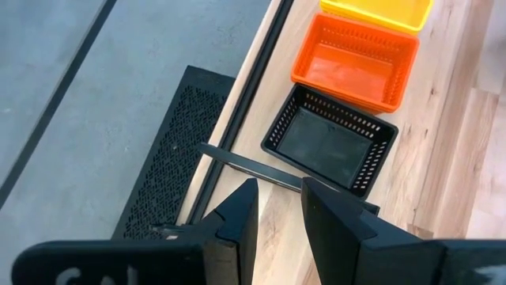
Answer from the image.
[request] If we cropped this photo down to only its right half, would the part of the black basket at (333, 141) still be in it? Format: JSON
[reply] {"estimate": "yes"}
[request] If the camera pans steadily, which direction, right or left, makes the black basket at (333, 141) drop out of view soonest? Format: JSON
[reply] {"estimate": "left"}
